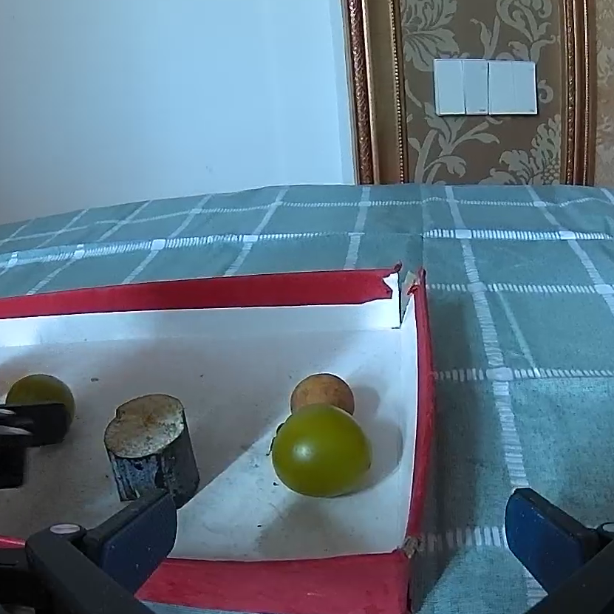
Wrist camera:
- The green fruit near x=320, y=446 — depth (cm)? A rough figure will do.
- The depth is 19 centimetres.
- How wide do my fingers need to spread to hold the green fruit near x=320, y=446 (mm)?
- Best guess: 36 millimetres.
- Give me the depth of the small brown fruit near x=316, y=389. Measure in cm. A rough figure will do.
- I'd say 23 centimetres.
